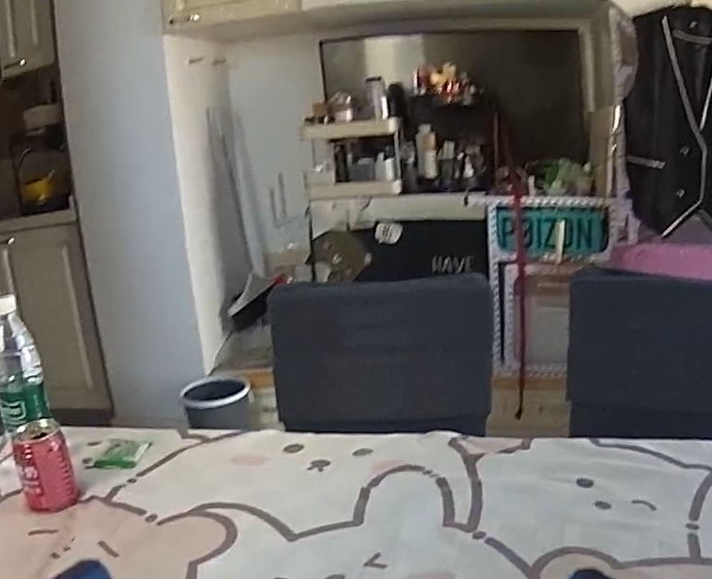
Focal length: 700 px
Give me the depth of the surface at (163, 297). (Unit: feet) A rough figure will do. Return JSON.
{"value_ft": 8}
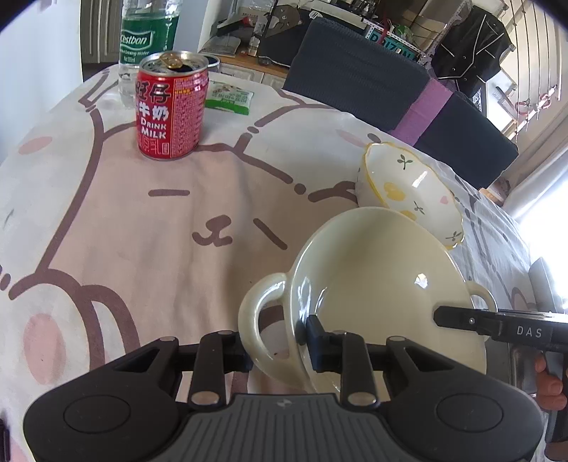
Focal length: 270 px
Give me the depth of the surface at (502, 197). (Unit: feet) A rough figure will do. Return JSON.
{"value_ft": 7}
